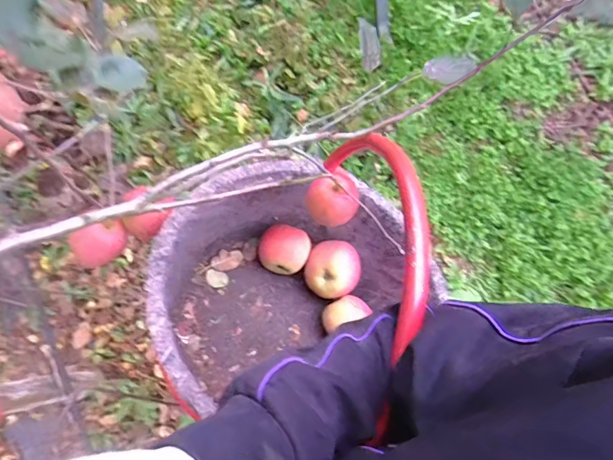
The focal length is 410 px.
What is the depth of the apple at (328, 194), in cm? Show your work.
Endpoints: (308, 212), (357, 189)
True span ≈ 6.6 cm
Span in pixels = sqrt((357 - 308)^2 + (212 - 189)^2) = 54 px
Depth = focal length * true span / span in pixels = 410 * 6.6 / 54 = 50.1 cm
